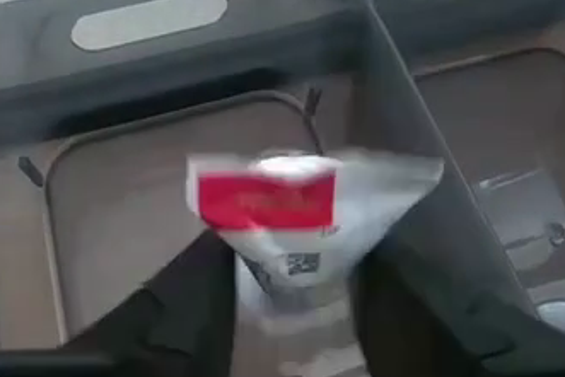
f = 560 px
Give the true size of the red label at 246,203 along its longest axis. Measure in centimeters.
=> Somewhere around 1.8 cm.
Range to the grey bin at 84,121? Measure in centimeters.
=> Close to 24.1 cm.
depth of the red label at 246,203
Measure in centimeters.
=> That's 7.2 cm.
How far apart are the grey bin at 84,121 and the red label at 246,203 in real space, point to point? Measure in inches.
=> Approximately 7.2 in.
